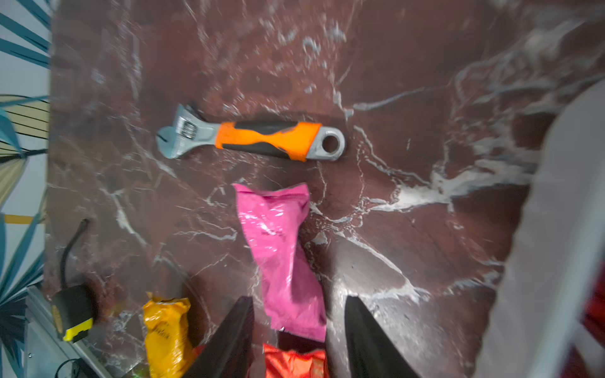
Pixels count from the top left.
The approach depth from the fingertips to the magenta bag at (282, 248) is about 0.048 m.
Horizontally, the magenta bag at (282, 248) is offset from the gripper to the left.
